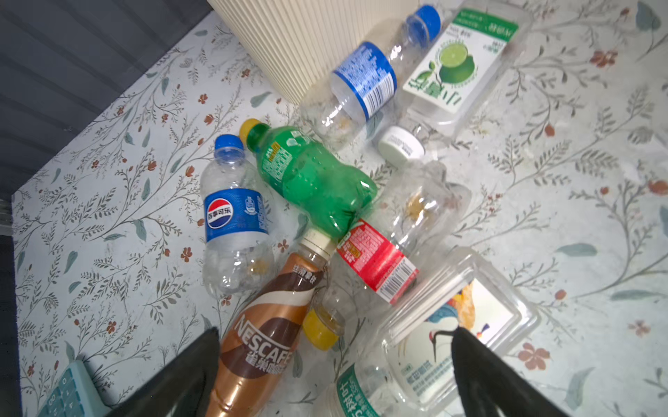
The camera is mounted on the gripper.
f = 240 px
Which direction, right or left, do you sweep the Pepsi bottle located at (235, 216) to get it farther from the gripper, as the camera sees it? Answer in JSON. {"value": "left"}
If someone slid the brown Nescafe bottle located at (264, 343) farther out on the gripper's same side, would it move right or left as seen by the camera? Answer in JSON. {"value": "left"}
